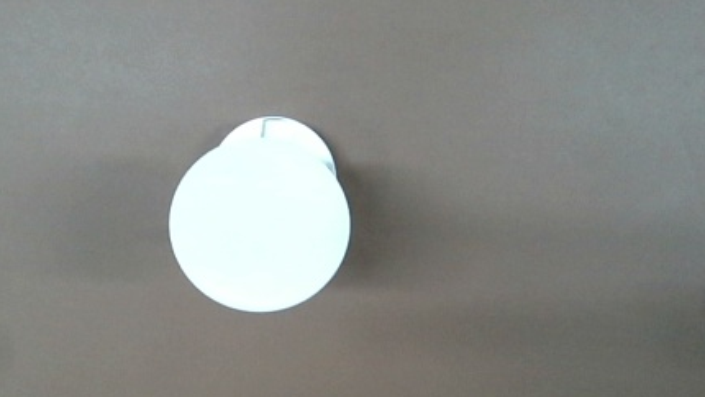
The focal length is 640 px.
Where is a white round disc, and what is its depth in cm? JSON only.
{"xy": [258, 215], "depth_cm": 40.8}
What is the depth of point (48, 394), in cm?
67.1
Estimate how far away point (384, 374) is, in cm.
65.8
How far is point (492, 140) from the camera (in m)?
0.609
